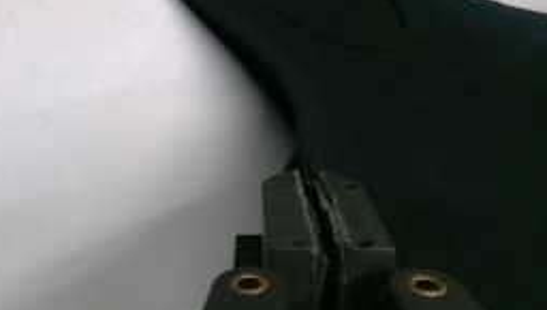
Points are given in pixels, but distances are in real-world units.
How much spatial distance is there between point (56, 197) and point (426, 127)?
19.0cm

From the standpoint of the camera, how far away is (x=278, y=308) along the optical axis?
6.6 cm

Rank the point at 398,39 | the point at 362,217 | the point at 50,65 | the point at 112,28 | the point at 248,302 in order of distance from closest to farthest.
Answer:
the point at 248,302 < the point at 362,217 < the point at 50,65 < the point at 112,28 < the point at 398,39

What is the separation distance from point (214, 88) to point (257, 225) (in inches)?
2.92

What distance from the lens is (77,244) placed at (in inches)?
6.01

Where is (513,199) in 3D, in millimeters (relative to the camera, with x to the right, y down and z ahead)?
(129, 24, 248)

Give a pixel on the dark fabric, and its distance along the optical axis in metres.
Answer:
(507, 159), 0.266 metres

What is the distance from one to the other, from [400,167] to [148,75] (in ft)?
0.420

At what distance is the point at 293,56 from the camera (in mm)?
260

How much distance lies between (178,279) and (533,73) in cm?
27.4

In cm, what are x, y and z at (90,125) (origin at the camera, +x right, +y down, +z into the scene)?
(-7.3, -1.2, 18.4)

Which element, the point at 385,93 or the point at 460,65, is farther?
the point at 460,65

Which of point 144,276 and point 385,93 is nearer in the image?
point 144,276

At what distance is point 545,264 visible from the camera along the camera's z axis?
227 millimetres

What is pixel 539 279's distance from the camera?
22.0cm

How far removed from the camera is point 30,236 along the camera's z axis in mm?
149

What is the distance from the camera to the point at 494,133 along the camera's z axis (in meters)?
0.275

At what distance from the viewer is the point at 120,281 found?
0.493ft
